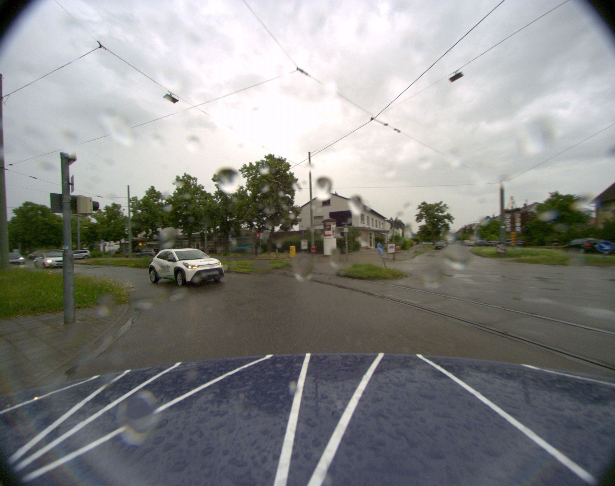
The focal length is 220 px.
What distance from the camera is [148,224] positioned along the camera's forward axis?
3819 cm

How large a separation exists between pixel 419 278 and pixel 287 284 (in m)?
5.62

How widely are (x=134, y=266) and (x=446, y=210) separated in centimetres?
6703

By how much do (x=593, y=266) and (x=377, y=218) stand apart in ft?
106

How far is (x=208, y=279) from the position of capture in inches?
345

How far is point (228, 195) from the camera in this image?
29119 mm

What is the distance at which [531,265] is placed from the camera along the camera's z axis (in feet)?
43.5

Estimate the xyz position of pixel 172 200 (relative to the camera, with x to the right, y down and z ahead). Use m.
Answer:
(-21.45, -7.12, 34.03)

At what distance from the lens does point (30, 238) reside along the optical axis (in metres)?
62.3

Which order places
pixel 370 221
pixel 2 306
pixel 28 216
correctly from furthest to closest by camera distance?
pixel 28 216 > pixel 370 221 > pixel 2 306

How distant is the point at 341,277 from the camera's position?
9719mm

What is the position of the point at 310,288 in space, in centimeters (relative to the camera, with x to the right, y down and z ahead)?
(5, 161, 797)

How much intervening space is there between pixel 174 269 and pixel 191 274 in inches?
35.9

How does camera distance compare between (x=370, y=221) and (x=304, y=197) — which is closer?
(x=304, y=197)

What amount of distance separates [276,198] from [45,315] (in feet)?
67.9

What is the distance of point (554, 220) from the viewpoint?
3455 cm

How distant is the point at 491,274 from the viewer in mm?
9799

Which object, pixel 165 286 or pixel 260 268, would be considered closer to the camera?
pixel 165 286

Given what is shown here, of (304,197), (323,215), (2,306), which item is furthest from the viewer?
(323,215)

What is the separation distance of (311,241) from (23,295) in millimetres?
24387

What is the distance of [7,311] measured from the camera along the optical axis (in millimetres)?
5620

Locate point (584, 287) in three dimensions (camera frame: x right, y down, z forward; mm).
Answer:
(8814, 1342, 6896)

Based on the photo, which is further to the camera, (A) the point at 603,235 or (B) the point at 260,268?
(A) the point at 603,235
